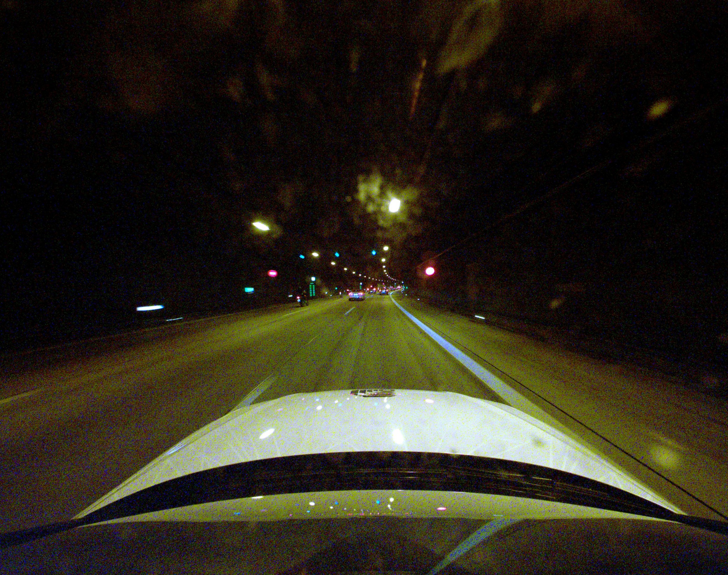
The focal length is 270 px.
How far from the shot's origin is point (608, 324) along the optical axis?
255 inches

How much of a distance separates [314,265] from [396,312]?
81.9ft

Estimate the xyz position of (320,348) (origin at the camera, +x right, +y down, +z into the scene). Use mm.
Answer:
(-1236, 1547, 6846)

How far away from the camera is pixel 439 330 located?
9.53m

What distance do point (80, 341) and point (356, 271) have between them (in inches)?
1889

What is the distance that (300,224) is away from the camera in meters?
17.5

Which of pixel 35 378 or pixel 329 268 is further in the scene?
pixel 329 268

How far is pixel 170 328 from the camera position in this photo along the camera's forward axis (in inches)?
421

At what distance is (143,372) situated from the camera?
4993mm

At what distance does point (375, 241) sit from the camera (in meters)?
23.3

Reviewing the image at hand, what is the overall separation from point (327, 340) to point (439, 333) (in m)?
3.64

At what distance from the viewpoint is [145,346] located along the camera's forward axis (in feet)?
24.2

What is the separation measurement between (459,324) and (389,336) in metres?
3.92

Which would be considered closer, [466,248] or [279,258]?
[466,248]

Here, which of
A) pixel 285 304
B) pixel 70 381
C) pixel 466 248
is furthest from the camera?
pixel 285 304

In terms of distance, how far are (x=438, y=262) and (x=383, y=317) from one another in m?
12.1

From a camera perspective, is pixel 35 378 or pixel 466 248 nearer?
pixel 35 378

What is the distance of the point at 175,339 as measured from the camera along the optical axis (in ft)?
27.6

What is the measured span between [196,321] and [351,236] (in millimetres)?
12340

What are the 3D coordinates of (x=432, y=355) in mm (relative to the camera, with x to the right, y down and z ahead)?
(1403, 1524, 6040)

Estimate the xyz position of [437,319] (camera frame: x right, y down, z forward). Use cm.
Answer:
(319, 156, 1273)

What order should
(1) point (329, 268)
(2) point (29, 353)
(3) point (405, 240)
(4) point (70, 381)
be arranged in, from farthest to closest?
(1) point (329, 268)
(3) point (405, 240)
(2) point (29, 353)
(4) point (70, 381)

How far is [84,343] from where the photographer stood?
25.4 ft
